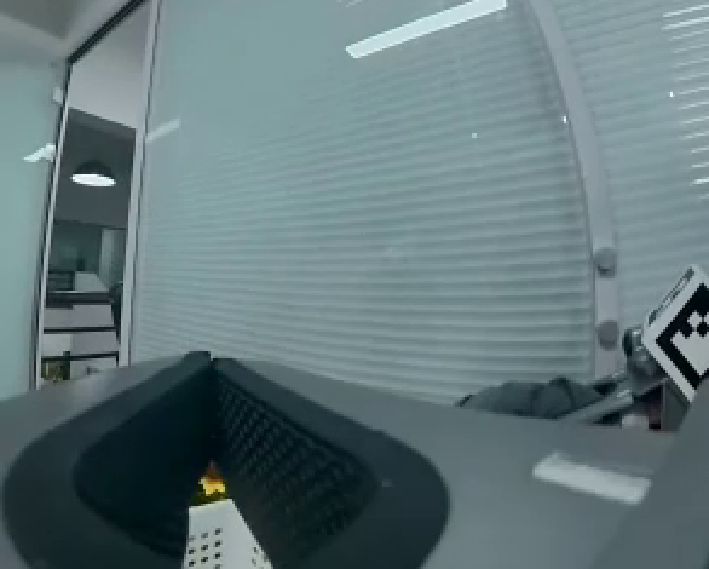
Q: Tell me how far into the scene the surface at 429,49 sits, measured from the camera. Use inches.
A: about 25.5 in
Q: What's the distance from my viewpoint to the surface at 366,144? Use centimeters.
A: about 71.1 cm
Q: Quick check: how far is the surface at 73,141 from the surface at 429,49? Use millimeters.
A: about 1974 mm
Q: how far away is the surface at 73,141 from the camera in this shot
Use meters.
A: about 1.536 m
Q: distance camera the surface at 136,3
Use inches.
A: about 43.1 in
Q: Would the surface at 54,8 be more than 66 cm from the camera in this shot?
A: yes
